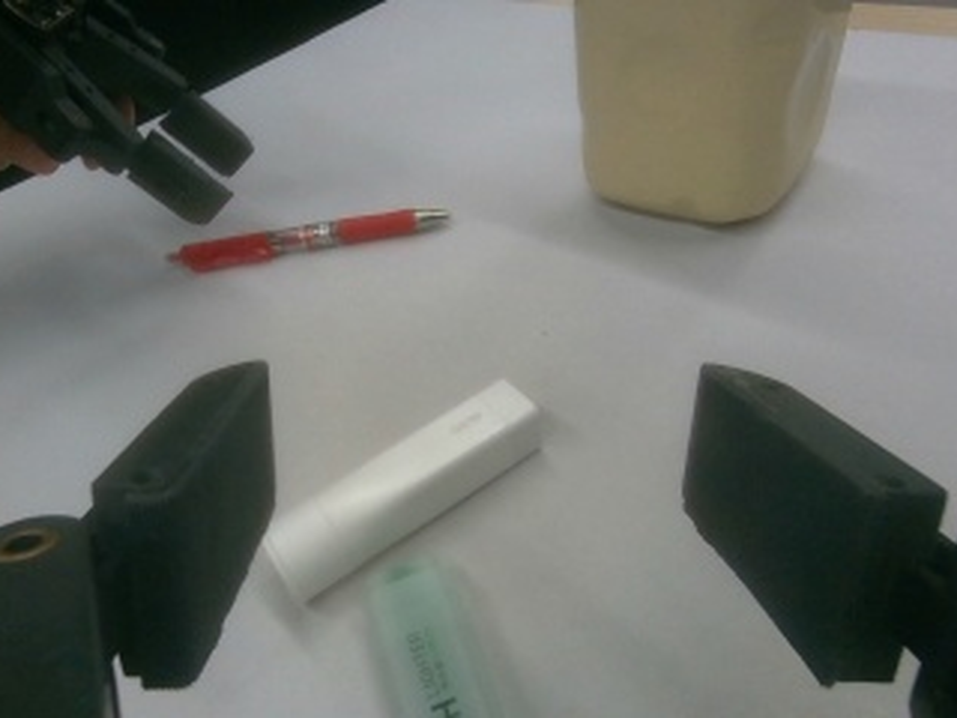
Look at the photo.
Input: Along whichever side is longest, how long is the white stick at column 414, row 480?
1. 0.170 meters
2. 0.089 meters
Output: 2
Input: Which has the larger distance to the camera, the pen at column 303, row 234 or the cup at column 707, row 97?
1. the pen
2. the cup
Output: 1
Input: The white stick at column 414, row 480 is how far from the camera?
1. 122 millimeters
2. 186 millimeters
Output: 2
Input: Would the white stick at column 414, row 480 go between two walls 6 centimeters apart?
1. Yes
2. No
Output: 1
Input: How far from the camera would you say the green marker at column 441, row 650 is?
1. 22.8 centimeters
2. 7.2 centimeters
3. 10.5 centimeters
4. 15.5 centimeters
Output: 4
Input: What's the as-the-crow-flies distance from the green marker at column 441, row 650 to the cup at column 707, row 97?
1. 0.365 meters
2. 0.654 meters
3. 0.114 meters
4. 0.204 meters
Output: 4
